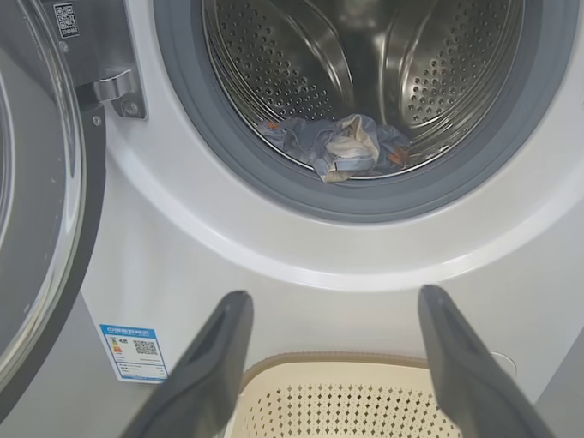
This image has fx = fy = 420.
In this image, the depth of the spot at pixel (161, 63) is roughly 0.348 m.
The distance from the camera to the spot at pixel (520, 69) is 0.321 m.
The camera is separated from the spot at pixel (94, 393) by 0.578 m.
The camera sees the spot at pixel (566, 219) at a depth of 0.359 m.
